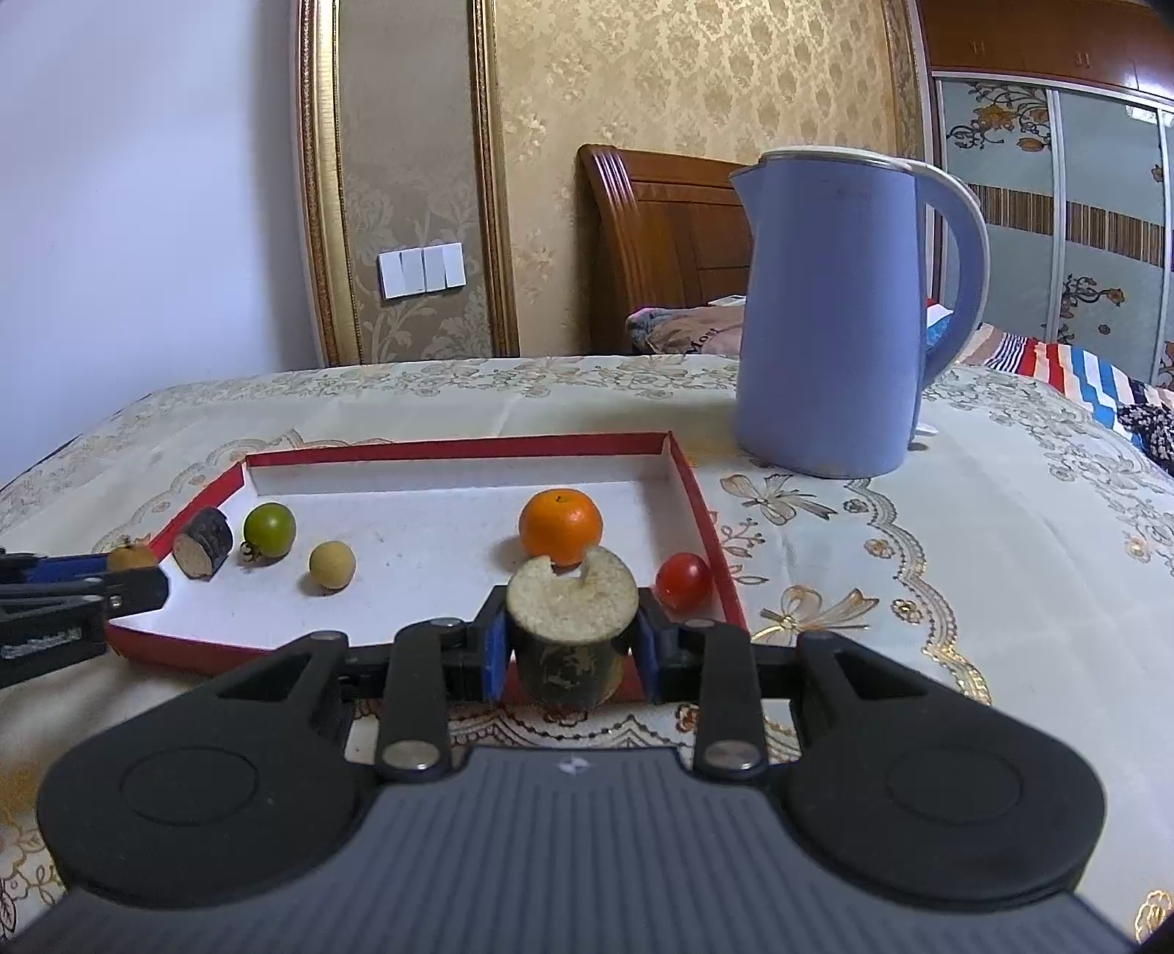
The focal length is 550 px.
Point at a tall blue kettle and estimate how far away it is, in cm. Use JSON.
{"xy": [837, 362], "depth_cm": 33.7}
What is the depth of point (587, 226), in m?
1.231
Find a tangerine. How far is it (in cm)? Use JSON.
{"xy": [560, 521], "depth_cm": 27.1}
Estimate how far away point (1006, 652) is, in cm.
19.1
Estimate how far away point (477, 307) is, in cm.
109.5
